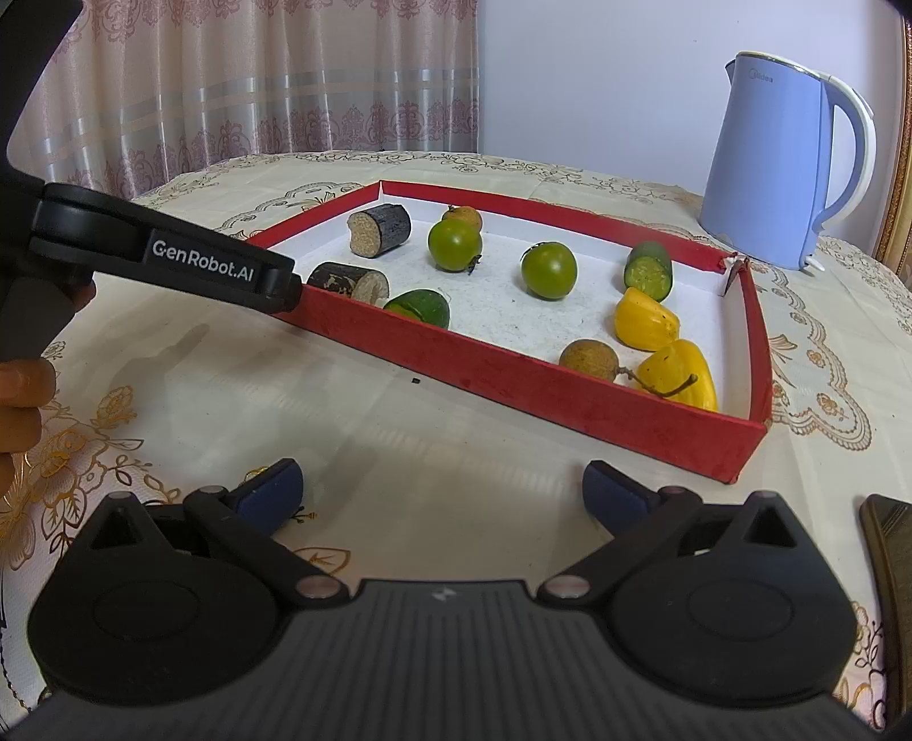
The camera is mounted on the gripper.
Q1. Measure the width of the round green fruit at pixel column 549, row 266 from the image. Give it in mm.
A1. 33 mm

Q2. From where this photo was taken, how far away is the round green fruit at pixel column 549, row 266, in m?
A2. 0.240 m

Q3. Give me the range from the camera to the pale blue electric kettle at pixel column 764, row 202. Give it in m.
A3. 0.322 m

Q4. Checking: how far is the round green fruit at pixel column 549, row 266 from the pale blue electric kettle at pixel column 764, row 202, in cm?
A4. 30.3 cm

